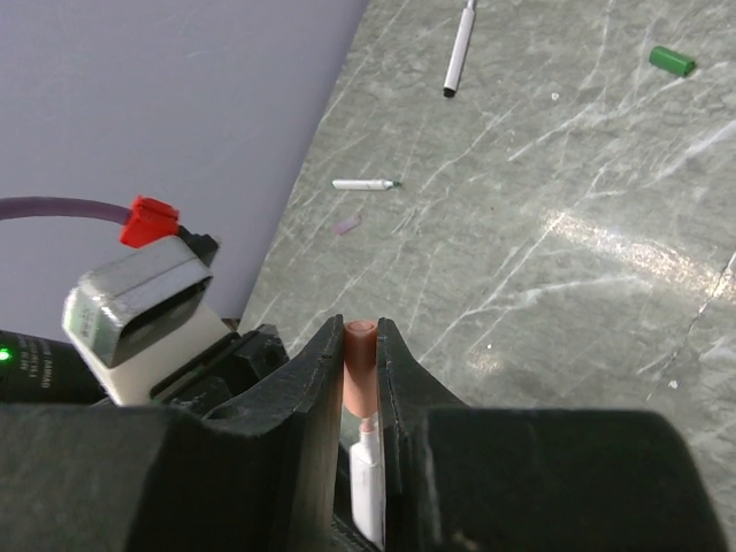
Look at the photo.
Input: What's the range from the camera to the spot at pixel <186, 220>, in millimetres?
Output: 609 millimetres from the camera.
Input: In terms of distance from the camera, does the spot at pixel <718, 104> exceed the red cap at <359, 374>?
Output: Yes
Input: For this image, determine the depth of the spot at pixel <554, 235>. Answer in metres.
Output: The camera is 0.383 metres from the spot at pixel <554, 235>.
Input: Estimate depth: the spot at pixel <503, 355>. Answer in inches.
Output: 15.6 inches, roughly.
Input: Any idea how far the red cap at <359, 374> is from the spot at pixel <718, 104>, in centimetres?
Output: I'd say 34.0 centimetres.
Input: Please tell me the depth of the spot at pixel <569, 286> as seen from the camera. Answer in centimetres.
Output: It's roughly 36.8 centimetres from the lens.
